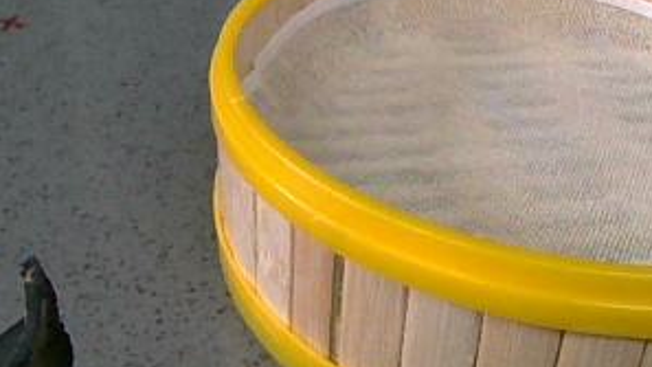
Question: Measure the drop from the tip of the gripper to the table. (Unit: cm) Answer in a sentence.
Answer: The tips are 10.6 cm up.

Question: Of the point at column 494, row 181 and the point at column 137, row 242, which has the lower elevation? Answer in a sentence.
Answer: It's the point at column 137, row 242.

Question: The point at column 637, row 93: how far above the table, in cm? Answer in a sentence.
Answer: Its height is 2.9 cm.

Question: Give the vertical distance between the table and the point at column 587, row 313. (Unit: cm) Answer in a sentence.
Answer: It's 5.7 cm up.

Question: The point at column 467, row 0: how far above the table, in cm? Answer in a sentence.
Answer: It's 4.4 cm up.

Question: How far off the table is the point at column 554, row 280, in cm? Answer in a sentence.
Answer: It's 6.2 cm up.

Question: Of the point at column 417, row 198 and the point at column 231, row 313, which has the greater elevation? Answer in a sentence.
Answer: The point at column 417, row 198 is higher.

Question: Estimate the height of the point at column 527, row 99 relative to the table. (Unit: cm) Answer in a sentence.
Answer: It's 2.9 cm up.

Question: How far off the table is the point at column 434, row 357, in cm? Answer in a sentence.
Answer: It's 3.3 cm up.

